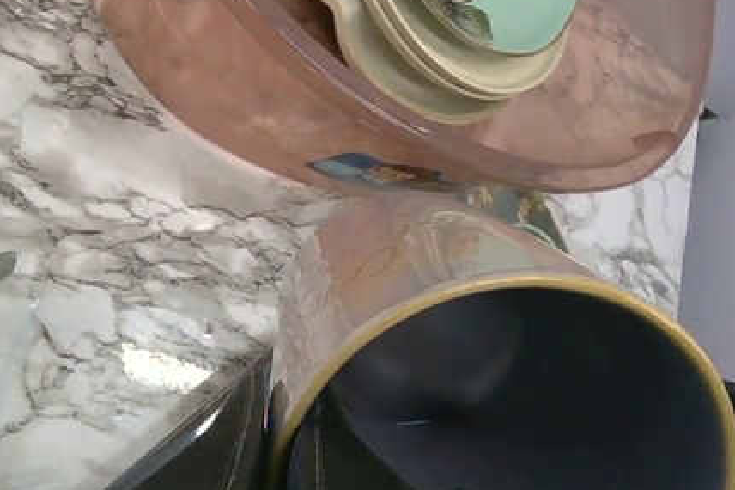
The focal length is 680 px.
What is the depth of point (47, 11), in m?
0.358
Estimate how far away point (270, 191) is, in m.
0.428
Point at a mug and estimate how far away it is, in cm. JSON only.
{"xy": [507, 377], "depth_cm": 19.5}
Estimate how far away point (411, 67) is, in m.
0.442
